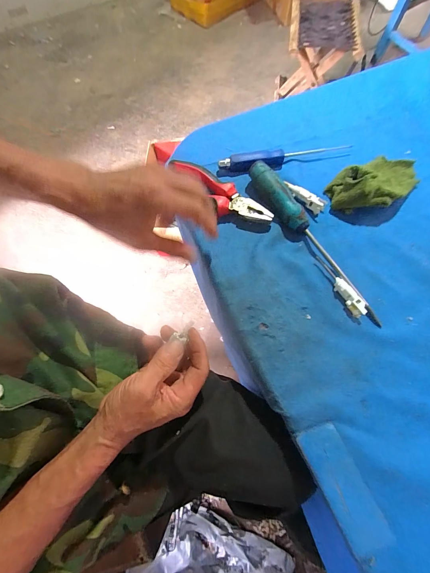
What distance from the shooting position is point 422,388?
29.5 cm

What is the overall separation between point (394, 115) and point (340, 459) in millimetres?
501

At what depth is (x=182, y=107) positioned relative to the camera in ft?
4.64

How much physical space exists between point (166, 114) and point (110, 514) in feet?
5.12

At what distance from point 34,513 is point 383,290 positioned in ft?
1.41

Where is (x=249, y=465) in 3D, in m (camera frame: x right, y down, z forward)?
(0.038, 0.196, 0.286)

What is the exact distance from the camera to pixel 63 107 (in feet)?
4.99

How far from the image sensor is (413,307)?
1.083ft

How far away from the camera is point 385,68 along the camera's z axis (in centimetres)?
49.1

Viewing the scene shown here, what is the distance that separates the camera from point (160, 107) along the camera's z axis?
4.691 ft

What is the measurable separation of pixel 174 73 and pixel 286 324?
5.555 ft

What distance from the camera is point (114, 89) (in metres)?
1.48

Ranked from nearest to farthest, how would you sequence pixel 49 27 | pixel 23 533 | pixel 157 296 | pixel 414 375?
pixel 23 533, pixel 414 375, pixel 157 296, pixel 49 27

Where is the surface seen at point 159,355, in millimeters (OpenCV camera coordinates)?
(-58, 74, 283)

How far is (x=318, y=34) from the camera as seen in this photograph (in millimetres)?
1143

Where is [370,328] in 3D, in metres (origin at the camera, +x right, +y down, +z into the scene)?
(0.179, 0.051, 0.318)

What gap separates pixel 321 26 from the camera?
114.2cm

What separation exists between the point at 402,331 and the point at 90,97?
1.76m

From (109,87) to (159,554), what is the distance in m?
1.94

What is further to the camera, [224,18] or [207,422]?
[224,18]

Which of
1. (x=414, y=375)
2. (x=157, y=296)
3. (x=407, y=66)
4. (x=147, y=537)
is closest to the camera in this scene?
(x=414, y=375)

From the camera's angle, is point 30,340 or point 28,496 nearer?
point 28,496

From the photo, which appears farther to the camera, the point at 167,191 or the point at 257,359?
the point at 257,359
